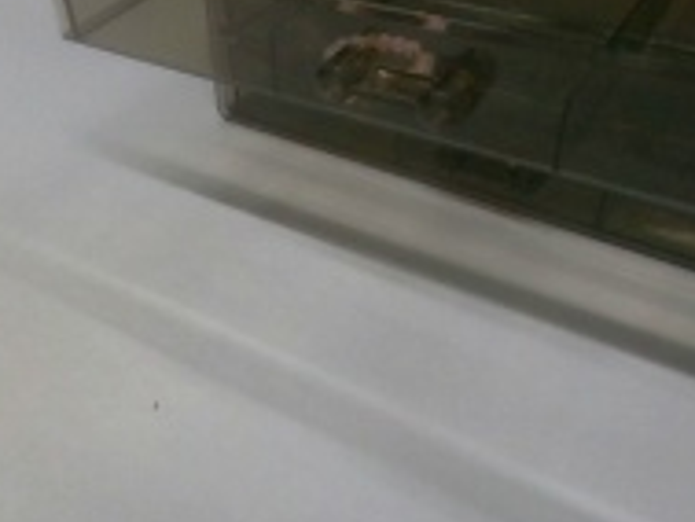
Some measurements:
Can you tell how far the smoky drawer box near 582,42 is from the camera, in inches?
Somewhere near 6.3 in.

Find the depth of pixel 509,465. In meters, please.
I'd say 0.200 m.

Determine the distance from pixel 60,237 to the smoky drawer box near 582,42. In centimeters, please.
Somewhere around 18.2 cm.

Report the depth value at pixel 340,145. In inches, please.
Roughly 11.8 in from the viewpoint.

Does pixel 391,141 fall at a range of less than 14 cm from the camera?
Nope

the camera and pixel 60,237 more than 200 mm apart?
Yep

